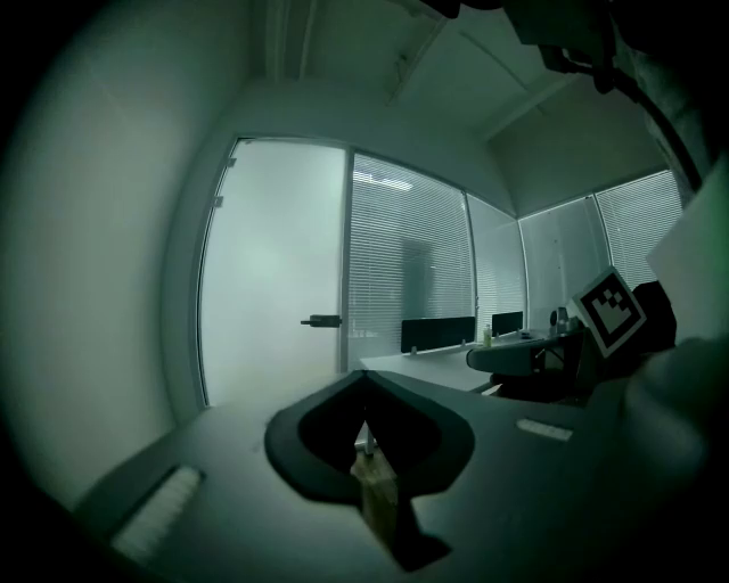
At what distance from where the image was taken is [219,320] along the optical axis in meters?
0.824

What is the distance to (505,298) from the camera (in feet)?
5.298

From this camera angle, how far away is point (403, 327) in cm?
113.2

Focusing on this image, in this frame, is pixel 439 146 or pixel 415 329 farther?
pixel 439 146

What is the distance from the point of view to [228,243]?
0.871 m

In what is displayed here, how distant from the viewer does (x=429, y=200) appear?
4.529 ft

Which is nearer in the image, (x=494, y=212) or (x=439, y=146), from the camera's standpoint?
(x=439, y=146)

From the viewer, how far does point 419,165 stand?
53.42 inches

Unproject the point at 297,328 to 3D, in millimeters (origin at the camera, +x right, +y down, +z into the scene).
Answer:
(-395, 250, 970)

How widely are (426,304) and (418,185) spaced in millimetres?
1044

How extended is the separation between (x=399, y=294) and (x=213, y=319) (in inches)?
47.37

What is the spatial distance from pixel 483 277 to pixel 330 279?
1.456 meters

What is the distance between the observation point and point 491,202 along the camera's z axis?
1686mm

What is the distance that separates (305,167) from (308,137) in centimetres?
31.1

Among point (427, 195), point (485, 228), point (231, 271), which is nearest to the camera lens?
point (231, 271)

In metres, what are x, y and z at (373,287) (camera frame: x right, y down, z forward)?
(0.058, 0.007, 1.136)

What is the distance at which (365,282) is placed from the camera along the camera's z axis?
1122 millimetres

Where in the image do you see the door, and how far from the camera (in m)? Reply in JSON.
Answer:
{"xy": [273, 273], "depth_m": 0.950}
